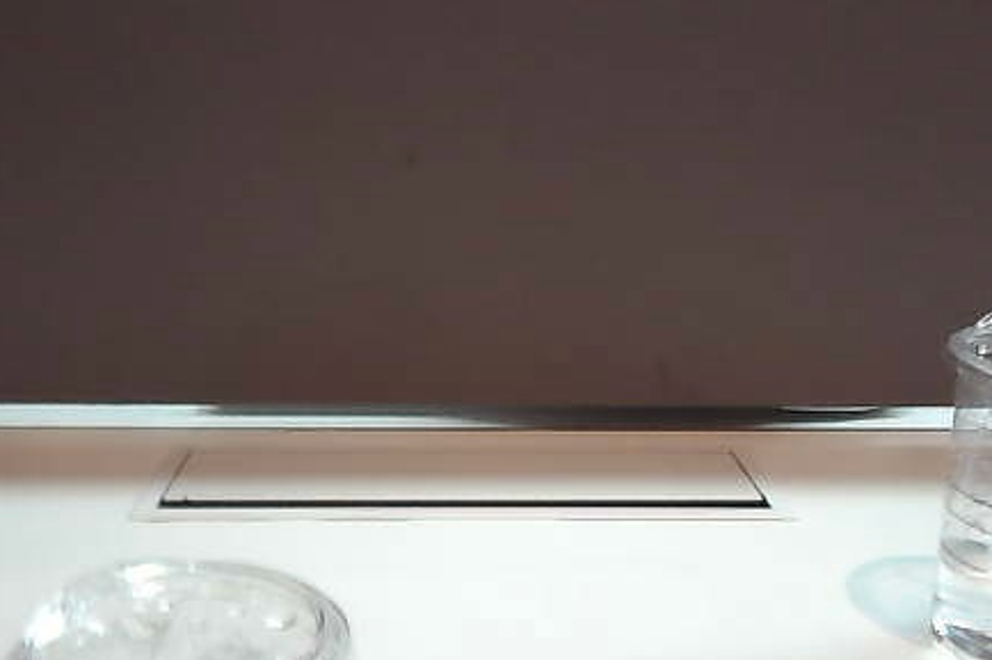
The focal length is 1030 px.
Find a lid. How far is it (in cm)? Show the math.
Position in the image: (154, 658)
Edges: (8, 658), (344, 658)
Span in pixels = 344 - 8 = 336 px
Physical span: about 8.9 cm
Distance = focal length * physical span / span in pixels = 1030 * 8.9 / 336 = 27.3 cm
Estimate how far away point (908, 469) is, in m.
0.702
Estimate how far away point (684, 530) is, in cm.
60.8
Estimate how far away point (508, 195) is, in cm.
68.7
